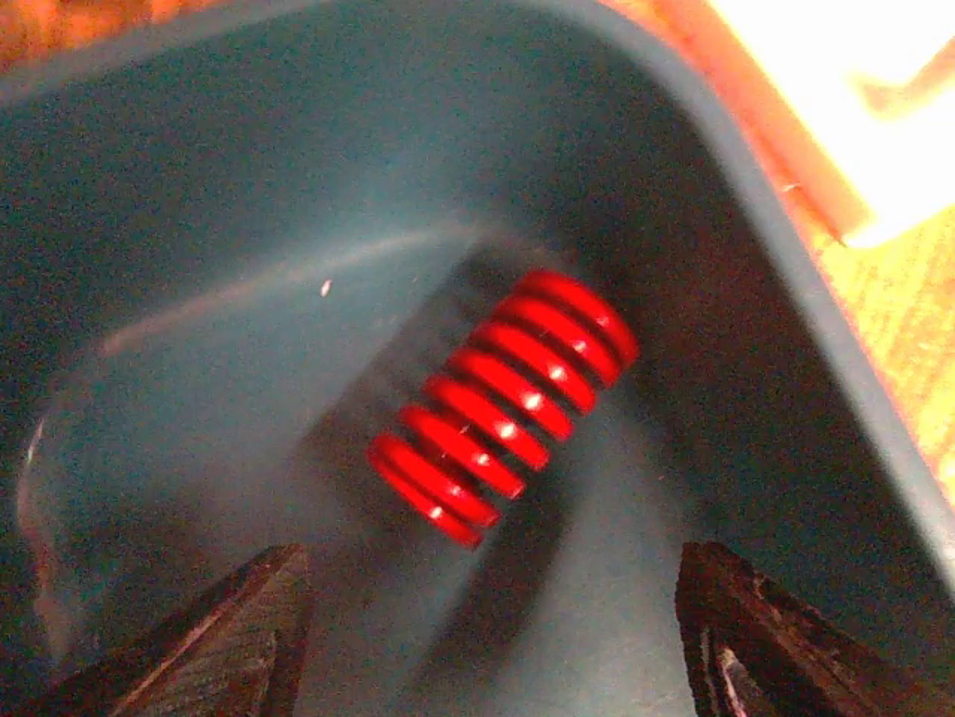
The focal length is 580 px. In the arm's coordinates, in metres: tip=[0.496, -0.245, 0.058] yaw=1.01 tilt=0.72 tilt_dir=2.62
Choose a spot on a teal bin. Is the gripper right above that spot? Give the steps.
Teal bin: at (776, 286)
Spot straight below the gripper: (499, 560)
Gap right in the image: about 0.040 m
Gap up in the image: about 0.037 m
Image right, in the arm's axes = (cos(yaw), sin(yaw)) = (cos(1.01), sin(1.01)) = (0.532, 0.847)
Image up, in the arm's axes = (-sin(yaw), cos(yaw)) = (-0.847, 0.532)
Move = gap right * image right + gap up * image up = 0.040 * (0.532, 0.847) + 0.037 * (-0.847, 0.532) = (-0.010, 0.054) m
Goal = tip + move = (0.496, -0.245) + (-0.010, 0.054) = (0.486, -0.191) m
Distance to move = sqrt((-0.010)^2 + 0.054^2) = 0.055 m
Lined up (within 0.02 m)? 0.055 >= 0.02, so no
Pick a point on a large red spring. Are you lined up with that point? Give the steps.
Large red spring: at (505, 404)
Spot straight below the gripper: (499, 560)
Gap right in the image: about 0.002 m
Gap up in the image: about 0.030 m
Image right, in the arm's axes = (cos(yaw), sin(yaw)) = (cos(1.01), sin(1.01)) = (0.532, 0.847)
Image up, in the arm's axes = (-sin(yaw), cos(yaw)) = (-0.847, 0.532)
Move = gap right * image right + gap up * image up = 0.002 * (0.532, 0.847) + 0.030 * (-0.847, 0.532) = (-0.024, 0.018) m
Goal = tip + move = (0.496, -0.245) + (-0.024, 0.018) = (0.472, -0.227) m
Distance to move = sqrt((-0.024)^2 + 0.018^2) = 0.030 m
Lined up (within 0.02 m)? 0.030 >= 0.02, so no
